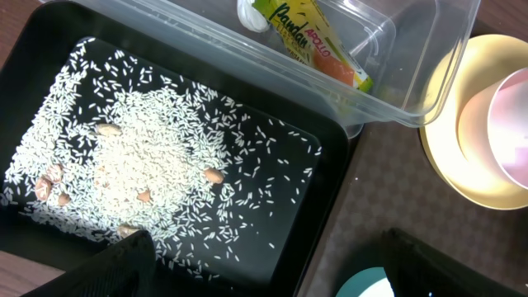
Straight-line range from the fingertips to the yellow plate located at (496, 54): 346 millimeters.
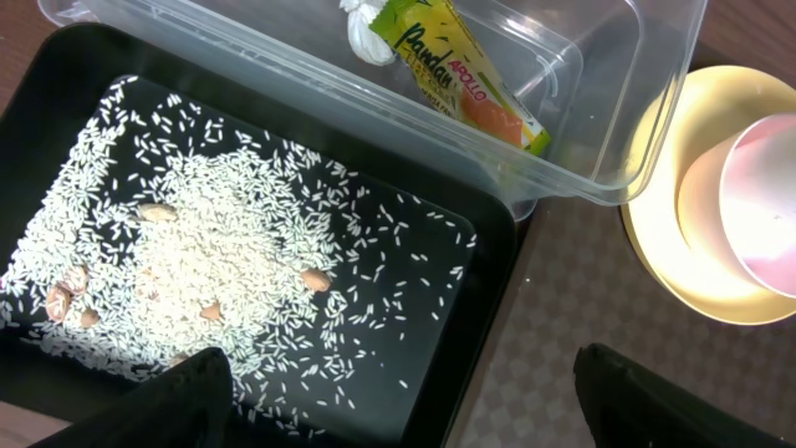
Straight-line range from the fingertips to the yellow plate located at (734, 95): 360 millimeters.
